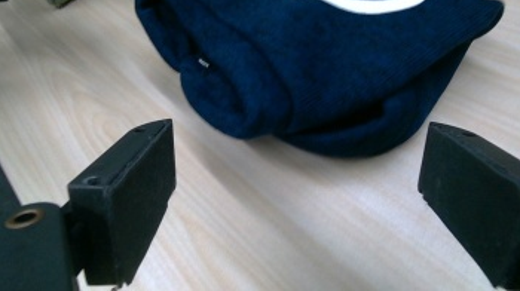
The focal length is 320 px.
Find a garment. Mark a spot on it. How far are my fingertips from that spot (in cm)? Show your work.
Where the fingertips would meet: pixel (291, 131), depth ≈ 11.2 cm
Garment: pixel (312, 33), depth ≈ 18.0 cm
Ahead = object depth - fingertip depth = 18.0 - 11.2 = 6.8 cm
Right of the fingertips ≈ 1.8 cm
Down from the fingertips ≈ -5.1 cm
Total distance = sqrt(ahead^2 + right^2 + down^2) = sqrt(6.8^2 + 1.8^2 + (-5.1)^2) = 8.7 cm
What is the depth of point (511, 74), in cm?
19.4
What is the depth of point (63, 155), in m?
0.227
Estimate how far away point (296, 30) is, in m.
0.181
